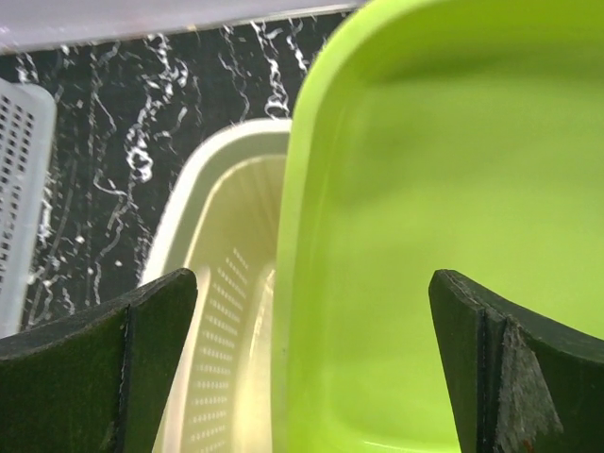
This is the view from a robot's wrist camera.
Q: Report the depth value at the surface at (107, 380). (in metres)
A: approximately 0.093 m
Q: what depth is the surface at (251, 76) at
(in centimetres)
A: approximately 48.8 cm
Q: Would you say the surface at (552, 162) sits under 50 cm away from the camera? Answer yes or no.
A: yes
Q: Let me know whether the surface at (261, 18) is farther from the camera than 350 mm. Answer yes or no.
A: yes
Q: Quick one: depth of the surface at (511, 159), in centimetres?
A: approximately 21.5 cm
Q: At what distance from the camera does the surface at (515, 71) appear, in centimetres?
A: approximately 19.7 cm
